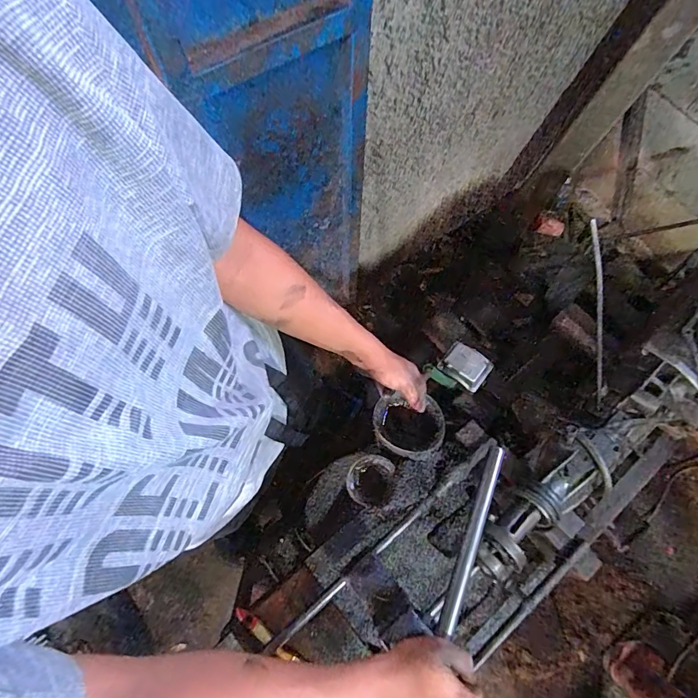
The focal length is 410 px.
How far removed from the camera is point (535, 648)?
3.737 feet

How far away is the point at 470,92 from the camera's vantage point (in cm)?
101.1

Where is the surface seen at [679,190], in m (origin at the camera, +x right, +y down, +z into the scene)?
(1.084, -0.515, 1.345)

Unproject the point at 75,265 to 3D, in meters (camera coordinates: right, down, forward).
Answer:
(-0.145, -0.044, 0.230)

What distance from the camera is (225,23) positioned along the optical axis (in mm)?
565

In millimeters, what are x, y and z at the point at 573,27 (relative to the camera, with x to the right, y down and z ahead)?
(562, -797, 1057)

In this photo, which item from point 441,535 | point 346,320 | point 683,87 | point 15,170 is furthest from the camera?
point 683,87

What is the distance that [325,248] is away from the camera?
1127 millimetres

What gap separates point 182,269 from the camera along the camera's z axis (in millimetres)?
318

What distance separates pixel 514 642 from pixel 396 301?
3.891 ft

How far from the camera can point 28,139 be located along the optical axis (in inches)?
8.30

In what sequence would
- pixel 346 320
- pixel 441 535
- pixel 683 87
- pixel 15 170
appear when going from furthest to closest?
pixel 683 87
pixel 441 535
pixel 346 320
pixel 15 170

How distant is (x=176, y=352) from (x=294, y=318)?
0.182 metres

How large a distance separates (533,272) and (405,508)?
46.83 inches

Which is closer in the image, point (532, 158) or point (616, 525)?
point (616, 525)

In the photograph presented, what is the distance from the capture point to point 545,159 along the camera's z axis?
141.0 cm

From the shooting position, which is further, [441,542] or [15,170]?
[441,542]

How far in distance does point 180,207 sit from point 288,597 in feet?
1.967

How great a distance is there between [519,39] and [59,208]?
1.116 metres

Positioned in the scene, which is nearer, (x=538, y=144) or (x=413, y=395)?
(x=413, y=395)

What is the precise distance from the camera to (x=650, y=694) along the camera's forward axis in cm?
88.3

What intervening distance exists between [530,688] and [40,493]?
1434 millimetres

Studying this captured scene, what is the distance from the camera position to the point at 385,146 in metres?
0.998
